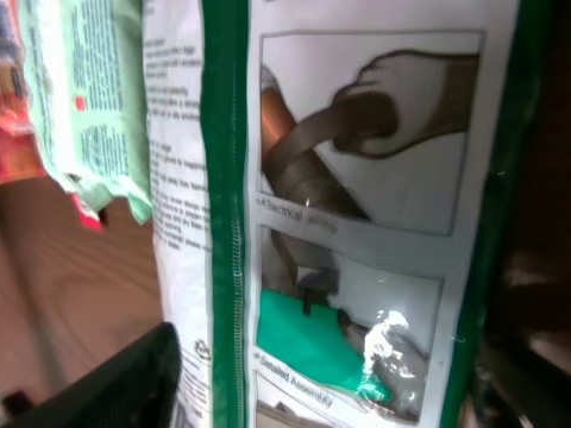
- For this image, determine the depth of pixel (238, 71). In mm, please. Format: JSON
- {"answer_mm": 95}
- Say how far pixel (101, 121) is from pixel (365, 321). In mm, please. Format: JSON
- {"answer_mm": 124}
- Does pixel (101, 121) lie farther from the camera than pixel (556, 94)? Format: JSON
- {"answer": true}
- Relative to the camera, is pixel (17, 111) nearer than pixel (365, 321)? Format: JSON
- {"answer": false}
